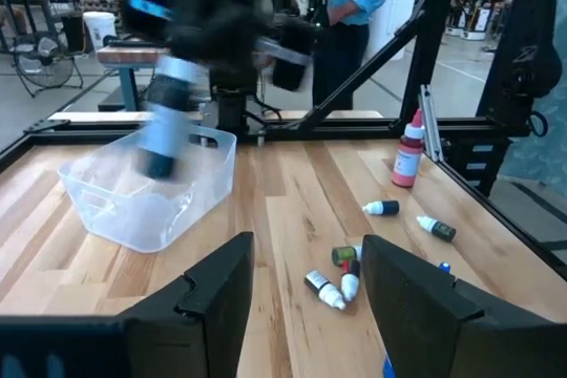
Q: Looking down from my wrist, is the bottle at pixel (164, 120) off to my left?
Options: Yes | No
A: Yes
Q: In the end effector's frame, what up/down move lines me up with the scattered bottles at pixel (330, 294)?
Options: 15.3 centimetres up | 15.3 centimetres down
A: 15.3 centimetres down
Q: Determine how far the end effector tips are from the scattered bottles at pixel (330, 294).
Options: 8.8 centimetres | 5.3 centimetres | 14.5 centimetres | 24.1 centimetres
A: 24.1 centimetres
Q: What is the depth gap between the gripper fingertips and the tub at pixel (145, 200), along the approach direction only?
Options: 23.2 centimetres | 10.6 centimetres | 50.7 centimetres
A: 23.2 centimetres
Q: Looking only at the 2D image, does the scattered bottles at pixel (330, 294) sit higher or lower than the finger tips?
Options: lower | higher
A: lower
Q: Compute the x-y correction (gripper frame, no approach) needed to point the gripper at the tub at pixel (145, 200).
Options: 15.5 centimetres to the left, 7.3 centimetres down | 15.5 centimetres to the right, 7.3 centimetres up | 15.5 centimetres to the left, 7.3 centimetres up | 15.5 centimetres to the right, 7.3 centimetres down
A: 15.5 centimetres to the left, 7.3 centimetres down
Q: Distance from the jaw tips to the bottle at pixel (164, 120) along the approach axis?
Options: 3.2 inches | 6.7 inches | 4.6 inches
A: 6.7 inches
